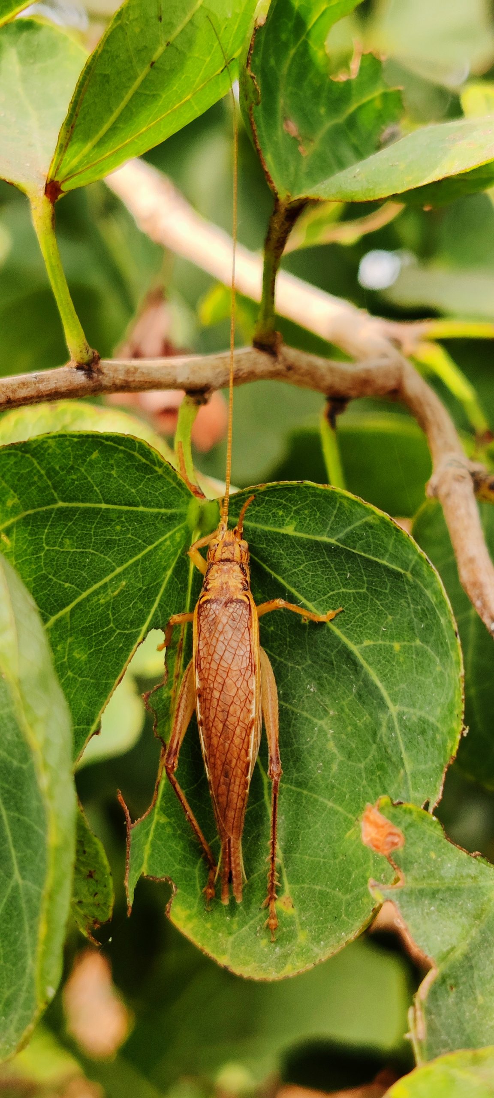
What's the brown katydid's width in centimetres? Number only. 0.7
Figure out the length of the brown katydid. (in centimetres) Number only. 6.2
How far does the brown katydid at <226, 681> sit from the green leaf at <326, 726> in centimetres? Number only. 1.0
